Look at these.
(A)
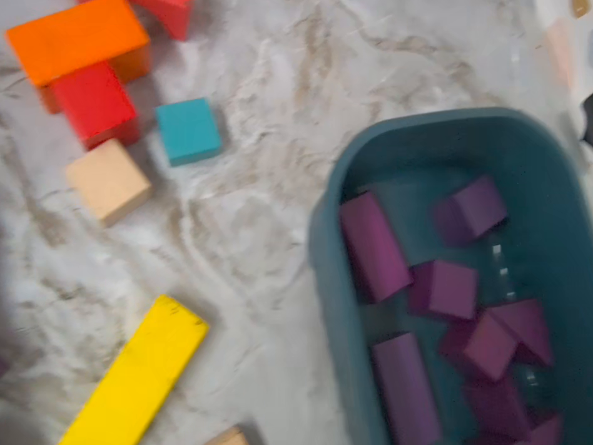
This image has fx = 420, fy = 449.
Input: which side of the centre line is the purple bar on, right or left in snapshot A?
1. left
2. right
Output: 2
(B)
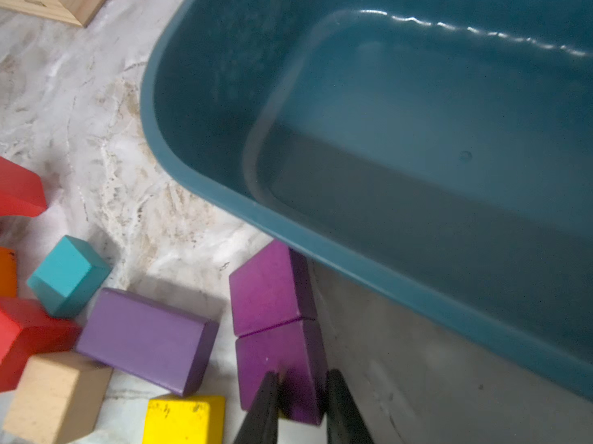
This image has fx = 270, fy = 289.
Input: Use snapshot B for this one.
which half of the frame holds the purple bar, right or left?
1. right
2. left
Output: 2
